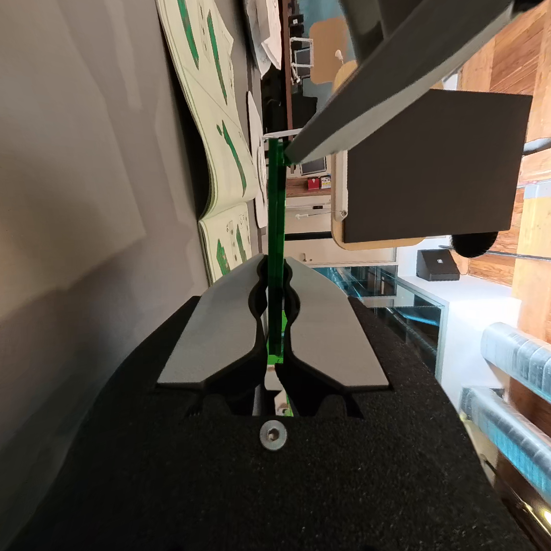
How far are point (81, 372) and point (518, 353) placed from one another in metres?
3.254

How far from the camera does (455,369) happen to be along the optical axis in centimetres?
271.1

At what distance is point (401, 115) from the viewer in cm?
44.2

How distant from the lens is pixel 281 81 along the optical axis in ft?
5.068

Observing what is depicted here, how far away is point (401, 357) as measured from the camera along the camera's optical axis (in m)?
0.071

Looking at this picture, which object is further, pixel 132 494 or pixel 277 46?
pixel 277 46

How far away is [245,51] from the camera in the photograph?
0.378m

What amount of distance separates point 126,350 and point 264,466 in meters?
0.079

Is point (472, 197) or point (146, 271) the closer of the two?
point (146, 271)

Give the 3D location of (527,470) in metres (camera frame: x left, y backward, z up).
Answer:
(-2.267, -2.079, -1.751)

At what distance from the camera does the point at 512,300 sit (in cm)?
251.0

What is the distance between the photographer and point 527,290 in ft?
8.098

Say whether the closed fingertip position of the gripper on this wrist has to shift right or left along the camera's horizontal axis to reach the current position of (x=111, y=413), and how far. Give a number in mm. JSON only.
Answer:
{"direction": "left", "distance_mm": 40}

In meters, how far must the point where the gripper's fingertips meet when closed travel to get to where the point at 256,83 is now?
0.527

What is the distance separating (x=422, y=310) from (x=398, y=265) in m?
0.779

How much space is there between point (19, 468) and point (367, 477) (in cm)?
8.4

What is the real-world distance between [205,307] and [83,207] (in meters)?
0.053

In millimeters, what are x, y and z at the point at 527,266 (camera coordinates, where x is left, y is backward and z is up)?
(-2655, -2434, 95)

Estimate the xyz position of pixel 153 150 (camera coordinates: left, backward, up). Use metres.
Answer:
(0.063, -0.119, 0.064)

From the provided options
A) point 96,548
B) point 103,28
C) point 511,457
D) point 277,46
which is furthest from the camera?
point 511,457

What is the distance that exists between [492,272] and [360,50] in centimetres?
431.0

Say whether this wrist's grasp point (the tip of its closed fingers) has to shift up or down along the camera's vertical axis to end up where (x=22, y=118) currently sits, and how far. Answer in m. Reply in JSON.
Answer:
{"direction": "up", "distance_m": 0.032}

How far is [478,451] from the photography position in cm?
289.1

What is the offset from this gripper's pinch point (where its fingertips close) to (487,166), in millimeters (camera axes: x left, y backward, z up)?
(-464, -363, 228)

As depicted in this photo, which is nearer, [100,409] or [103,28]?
[100,409]

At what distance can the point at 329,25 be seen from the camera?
1.500 metres

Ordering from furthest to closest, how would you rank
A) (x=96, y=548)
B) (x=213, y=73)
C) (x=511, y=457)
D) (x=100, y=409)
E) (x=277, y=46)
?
1. (x=511, y=457)
2. (x=277, y=46)
3. (x=213, y=73)
4. (x=100, y=409)
5. (x=96, y=548)
